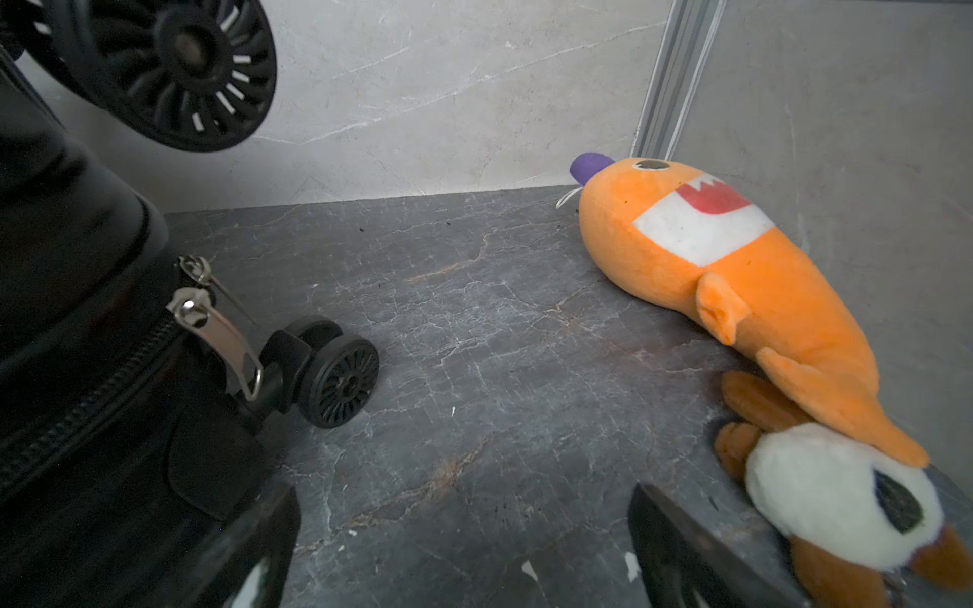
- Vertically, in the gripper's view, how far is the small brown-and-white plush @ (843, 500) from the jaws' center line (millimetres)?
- down by 48 mm
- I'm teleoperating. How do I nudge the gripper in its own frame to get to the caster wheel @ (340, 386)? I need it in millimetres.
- left by 73 mm, down by 34 mm, forward by 86 mm
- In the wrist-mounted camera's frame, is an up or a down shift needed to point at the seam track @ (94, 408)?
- up
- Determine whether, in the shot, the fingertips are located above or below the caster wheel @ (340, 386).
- below
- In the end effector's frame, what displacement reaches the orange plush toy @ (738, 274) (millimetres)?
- right by 165 mm, up by 9 mm, forward by 135 mm
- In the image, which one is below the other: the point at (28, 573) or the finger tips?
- the point at (28, 573)
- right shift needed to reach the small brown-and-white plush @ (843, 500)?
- yes
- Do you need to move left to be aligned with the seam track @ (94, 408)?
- yes
